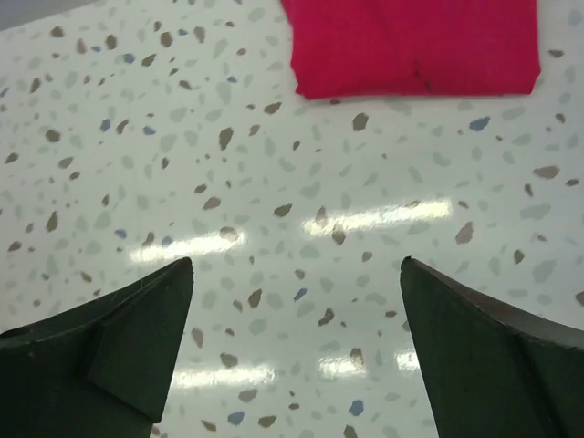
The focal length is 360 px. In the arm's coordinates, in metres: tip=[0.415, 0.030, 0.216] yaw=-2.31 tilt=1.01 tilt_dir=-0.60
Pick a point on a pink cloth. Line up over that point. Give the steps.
Pink cloth: at (358, 47)
Spot straight below the gripper: (341, 268)
Gap right in the picture ≈ 0.021 m
Gap up in the picture ≈ 0.209 m
Picture right, in the arm's axes = (cos(yaw), sin(yaw)) = (cos(-2.31), sin(-2.31)) = (-0.674, -0.739)
Picture up, in the arm's axes = (-sin(yaw), cos(yaw)) = (0.739, -0.674)
Move = gap right * picture right + gap up * picture up = 0.021 * (-0.674, -0.739) + 0.209 * (0.739, -0.674) = (0.140, -0.156) m
Target = tip + move = (0.415, 0.030) + (0.140, -0.156) = (0.555, -0.126) m
Distance to move = sqrt(0.140^2 + (-0.156)^2) = 0.210 m
Lined up before moving (within 0.02 m)? 0.210 >= 0.02, so no
